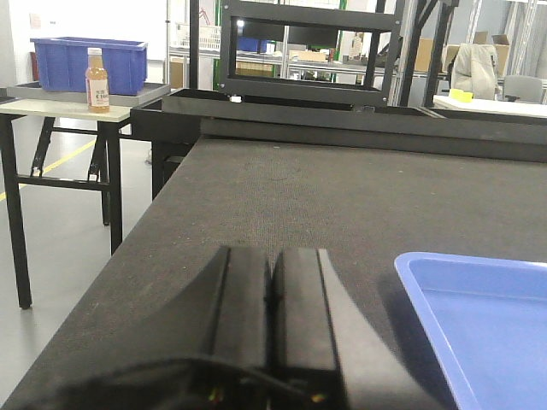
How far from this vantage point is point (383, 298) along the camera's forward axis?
38.7 cm

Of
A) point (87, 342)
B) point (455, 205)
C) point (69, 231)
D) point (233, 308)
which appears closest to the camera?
point (233, 308)

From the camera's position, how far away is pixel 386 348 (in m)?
0.078

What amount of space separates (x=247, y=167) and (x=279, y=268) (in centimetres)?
66.7

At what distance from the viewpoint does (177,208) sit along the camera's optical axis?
566mm

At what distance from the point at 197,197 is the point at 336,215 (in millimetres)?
199

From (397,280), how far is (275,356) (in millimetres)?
373

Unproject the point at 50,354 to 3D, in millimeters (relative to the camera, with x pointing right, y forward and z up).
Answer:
(-149, 299, -119)

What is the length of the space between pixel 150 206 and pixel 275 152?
14.21 inches

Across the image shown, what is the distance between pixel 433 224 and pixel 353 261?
181 mm

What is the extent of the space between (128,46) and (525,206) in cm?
115.0

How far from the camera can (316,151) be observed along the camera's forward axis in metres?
0.900

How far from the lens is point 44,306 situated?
1.589m

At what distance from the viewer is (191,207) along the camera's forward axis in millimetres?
568

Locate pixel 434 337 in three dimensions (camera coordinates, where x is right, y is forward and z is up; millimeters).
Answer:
(115, 285, -102)

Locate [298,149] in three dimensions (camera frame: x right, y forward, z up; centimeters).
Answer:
(7.7, 91.4, 8.0)

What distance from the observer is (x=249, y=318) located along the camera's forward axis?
0.267ft

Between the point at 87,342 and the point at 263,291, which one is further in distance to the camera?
the point at 87,342

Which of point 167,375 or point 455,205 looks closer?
point 167,375

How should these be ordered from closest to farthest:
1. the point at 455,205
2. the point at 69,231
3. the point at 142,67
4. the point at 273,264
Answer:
the point at 273,264
the point at 455,205
the point at 142,67
the point at 69,231

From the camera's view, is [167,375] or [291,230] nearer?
[167,375]

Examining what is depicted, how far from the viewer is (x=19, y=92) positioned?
1301 millimetres

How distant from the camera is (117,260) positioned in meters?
0.427
